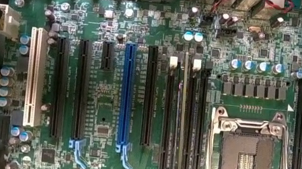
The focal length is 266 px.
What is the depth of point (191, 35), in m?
0.238
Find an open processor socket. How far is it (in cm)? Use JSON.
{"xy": [249, 158], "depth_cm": 24.7}
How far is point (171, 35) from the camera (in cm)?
24.7
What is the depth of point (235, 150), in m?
0.246
